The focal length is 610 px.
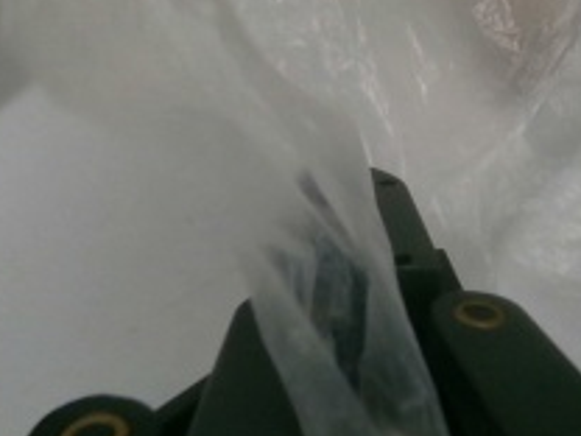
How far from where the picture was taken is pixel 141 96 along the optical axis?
0.15 meters

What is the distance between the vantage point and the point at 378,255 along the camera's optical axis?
3.27 inches

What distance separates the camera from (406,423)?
0.225 ft

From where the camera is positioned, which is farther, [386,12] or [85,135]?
[386,12]

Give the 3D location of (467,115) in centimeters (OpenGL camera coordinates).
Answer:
(4.9, 2.8, -16.6)

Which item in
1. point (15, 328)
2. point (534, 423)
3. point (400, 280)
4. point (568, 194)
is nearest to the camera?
point (534, 423)

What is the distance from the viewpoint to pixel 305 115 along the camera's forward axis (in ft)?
0.50

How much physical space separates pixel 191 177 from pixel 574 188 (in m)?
0.10

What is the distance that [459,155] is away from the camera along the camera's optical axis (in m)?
0.16

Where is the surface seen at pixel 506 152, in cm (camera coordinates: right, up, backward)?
(5.8, 1.8, -16.3)

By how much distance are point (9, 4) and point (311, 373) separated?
5.71 inches

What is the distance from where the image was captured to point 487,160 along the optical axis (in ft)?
0.53

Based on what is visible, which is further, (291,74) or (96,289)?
(291,74)

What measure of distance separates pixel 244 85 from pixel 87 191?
0.05 meters

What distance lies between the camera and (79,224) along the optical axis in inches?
5.46

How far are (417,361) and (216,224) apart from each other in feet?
0.24

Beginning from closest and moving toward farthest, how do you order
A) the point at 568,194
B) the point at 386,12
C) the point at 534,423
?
the point at 534,423 < the point at 568,194 < the point at 386,12

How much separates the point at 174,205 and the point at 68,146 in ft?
0.10

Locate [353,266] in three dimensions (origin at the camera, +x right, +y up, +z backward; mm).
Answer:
(8, -6, -82)

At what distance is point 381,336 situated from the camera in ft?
0.24

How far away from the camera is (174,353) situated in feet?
0.42

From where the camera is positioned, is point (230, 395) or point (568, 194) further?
point (568, 194)
